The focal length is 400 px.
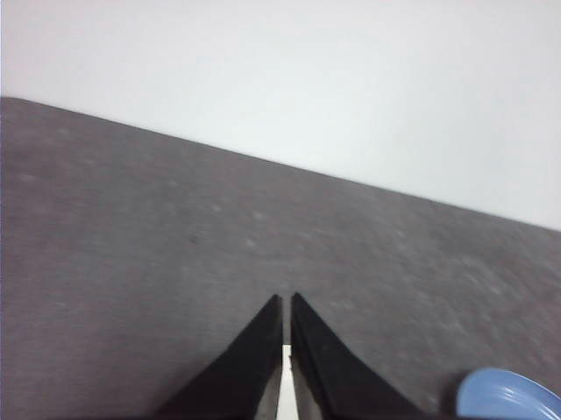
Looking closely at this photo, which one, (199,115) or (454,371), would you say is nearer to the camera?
(454,371)

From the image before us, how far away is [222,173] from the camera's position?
0.671 metres

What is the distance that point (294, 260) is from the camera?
54.3 cm

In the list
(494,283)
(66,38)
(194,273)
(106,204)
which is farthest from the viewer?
(494,283)

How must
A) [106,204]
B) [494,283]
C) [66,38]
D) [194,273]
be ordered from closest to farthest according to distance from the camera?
[194,273], [106,204], [66,38], [494,283]

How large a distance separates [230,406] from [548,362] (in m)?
0.639

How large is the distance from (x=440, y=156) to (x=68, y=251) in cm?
70.5

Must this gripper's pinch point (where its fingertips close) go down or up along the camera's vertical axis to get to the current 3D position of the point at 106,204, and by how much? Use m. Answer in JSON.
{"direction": "up", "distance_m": 0.037}

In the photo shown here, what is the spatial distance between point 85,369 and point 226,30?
525mm

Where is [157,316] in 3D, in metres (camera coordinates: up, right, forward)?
(-0.105, -0.129, 0.396)

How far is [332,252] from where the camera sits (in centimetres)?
59.1

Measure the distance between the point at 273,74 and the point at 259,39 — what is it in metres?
0.060

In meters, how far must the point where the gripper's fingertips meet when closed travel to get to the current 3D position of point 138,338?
0.295

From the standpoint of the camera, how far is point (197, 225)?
1.755 feet

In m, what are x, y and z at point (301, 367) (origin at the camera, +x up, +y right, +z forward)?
(-0.039, 0.003, 0.098)

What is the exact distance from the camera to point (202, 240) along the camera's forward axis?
1.681 ft

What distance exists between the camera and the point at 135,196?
0.539 metres

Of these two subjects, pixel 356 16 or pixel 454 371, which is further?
pixel 356 16

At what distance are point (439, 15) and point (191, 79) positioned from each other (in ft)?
1.422

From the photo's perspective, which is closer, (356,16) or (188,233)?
(188,233)

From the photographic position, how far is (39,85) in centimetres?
63.7

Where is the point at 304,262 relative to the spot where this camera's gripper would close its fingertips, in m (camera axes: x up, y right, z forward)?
(-0.043, 0.023, 0.425)

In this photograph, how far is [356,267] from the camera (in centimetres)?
58.0

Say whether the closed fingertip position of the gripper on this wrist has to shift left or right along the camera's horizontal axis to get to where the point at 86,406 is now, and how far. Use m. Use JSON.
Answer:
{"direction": "left", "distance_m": 0.155}

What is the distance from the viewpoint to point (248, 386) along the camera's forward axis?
7.5 centimetres

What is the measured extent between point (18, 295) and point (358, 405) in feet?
1.289

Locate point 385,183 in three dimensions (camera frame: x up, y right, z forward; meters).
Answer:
(0.058, 0.210, 0.854)
